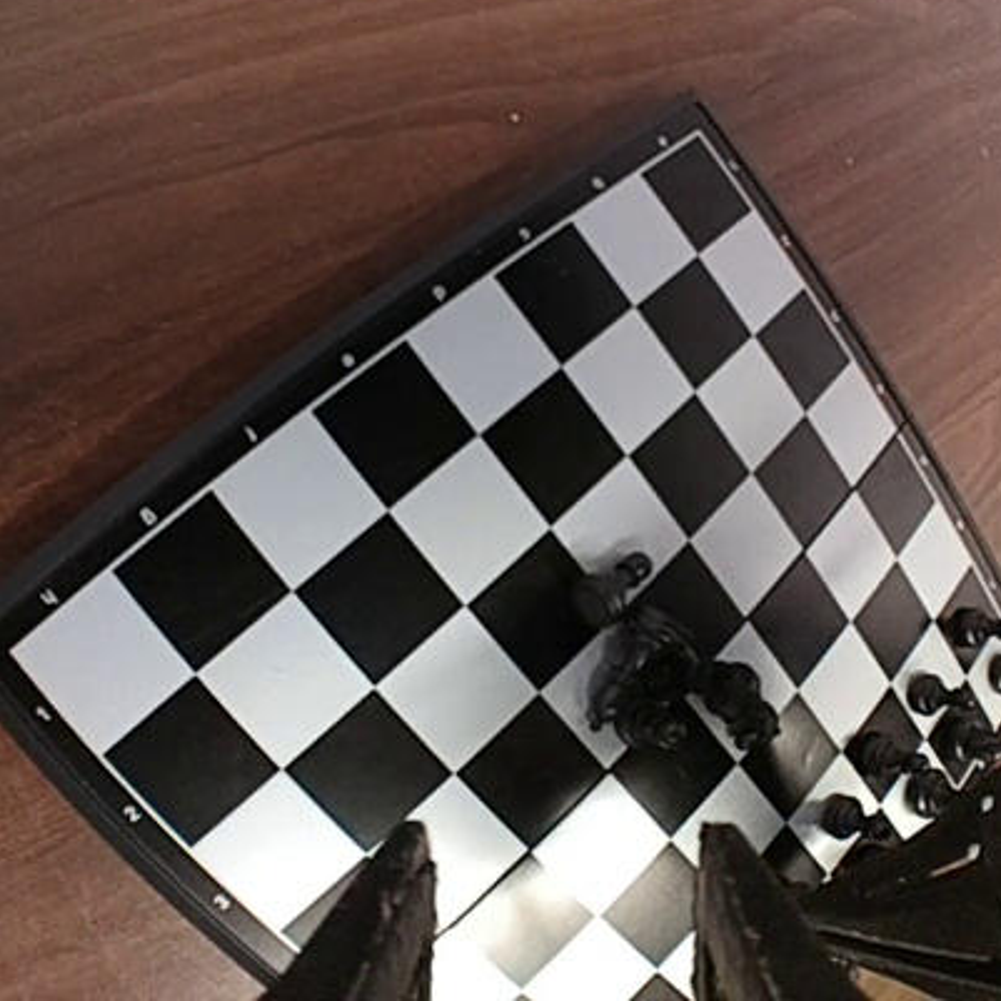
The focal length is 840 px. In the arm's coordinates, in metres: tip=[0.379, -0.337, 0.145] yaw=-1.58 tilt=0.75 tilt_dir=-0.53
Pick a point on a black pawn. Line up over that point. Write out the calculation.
Black pawn: at (967, 627)
Going straight down, the gripper lands at: (372, 725)
Offset right in the picture ≈ 0.222 m
Offset up in the picture ≈ 0.017 m
Picture right, in the arm's axes = (cos(yaw), sin(yaw)) = (cos(-1.58), sin(-1.58)) = (-0.009, -1.000)
Picture up, in the arm's axes = (-sin(yaw), cos(yaw)) = (1.000, -0.009)
Move = offset right × picture right + offset up × picture up = 0.222 × (-0.009, -1.000) + 0.017 × (1.000, -0.009) = (0.015, -0.222) m
New position = tip + move = (0.379, -0.337) + (0.015, -0.222) = (0.394, -0.559) m
Distance to move = √(0.015² + (-0.222)²) = 0.223 m
Lined up to begin with (within 0.02 m)? 0.223 ≥ 0.02, so no
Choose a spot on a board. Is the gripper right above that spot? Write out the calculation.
Board: at (305, 640)
Going straight down, the gripper lands at: (372, 725)
Offset right in the picture ≈ -0.017 m
Offset up in the picture ≈ 0.022 m
Picture right, in the arm's axes = (cos(yaw), sin(yaw)) = (cos(-1.58), sin(-1.58)) = (-0.009, -1.000)
Picture up, in the arm's axes = (-sin(yaw), cos(yaw)) = (1.000, -0.009)
Move = offset right × picture right + offset up × picture up = -0.017 × (-0.009, -1.000) + 0.022 × (1.000, -0.009) = (0.022, 0.017) m
New position = tip + move = (0.379, -0.337) + (0.022, 0.017) = (0.401, -0.320) m
Distance to move = √(0.022² + 0.017²) = 0.028 m
Lined up (within 0.02 m)? 0.028 ≥ 0.02, so no
